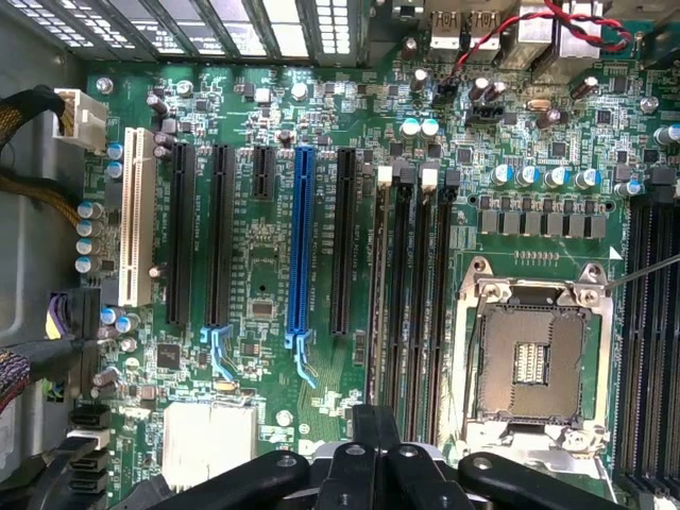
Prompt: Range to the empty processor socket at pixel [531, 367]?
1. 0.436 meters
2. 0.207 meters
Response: 2

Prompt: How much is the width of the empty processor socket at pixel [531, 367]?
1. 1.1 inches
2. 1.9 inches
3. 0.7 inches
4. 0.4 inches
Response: 2

